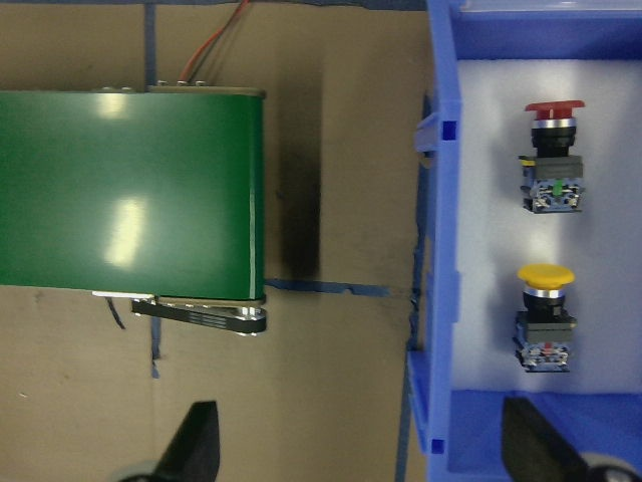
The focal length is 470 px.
Euclidean the surface at x=478, y=227–the surface at x=398, y=468 = 9.7 in
the surface at x=588, y=446 distance to camera = 12.9 in
the surface at x=302, y=39 depth from viewpoint = 15.3 in
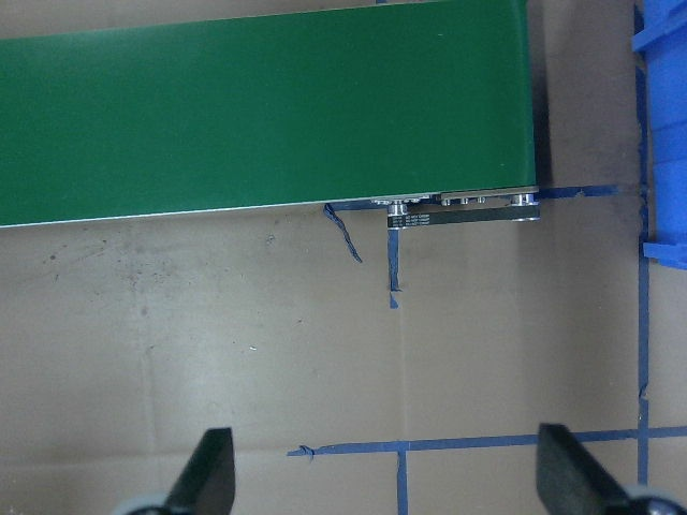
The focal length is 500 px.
Euclidean the surface at x=130, y=165–the surface at x=354, y=414 = 12.1 in
the surface at x=130, y=165 distance to camera = 16.0 in
the surface at x=354, y=414 depth from viewpoint = 19.4 in
